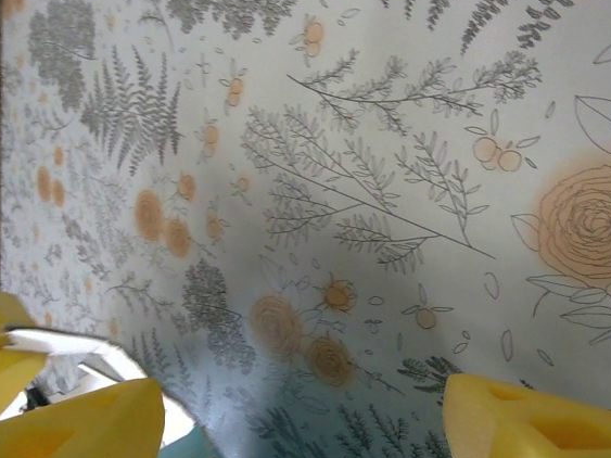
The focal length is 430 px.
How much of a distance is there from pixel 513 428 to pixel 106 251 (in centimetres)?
38.1

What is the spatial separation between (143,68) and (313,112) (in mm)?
167

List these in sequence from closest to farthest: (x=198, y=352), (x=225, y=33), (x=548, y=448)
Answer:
(x=548, y=448) < (x=225, y=33) < (x=198, y=352)

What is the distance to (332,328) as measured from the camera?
22.6cm

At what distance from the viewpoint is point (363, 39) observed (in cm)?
19.8

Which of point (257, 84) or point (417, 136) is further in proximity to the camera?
point (257, 84)

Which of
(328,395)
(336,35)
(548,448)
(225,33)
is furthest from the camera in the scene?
(225,33)

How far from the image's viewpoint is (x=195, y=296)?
0.988 feet

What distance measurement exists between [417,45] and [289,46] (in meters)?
0.074

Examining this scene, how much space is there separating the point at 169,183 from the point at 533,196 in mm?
238

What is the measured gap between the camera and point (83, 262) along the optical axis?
1.373 ft

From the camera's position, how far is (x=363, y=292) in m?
0.212

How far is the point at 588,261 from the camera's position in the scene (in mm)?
151

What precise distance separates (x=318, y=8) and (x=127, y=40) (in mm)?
188

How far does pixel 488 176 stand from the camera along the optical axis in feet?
0.554

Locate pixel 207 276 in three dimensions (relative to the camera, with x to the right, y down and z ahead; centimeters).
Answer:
(-6.7, 3.3, 29.0)

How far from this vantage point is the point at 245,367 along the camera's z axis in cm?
27.5

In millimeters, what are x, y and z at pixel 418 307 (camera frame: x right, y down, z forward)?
(51, 36, 194)

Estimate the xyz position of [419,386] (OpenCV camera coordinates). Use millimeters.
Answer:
(53, 74, 197)

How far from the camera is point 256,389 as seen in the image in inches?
10.64

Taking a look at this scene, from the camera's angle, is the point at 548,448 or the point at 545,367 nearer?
the point at 548,448

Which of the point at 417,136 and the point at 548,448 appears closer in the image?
the point at 548,448

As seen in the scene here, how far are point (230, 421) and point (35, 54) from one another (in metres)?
0.424
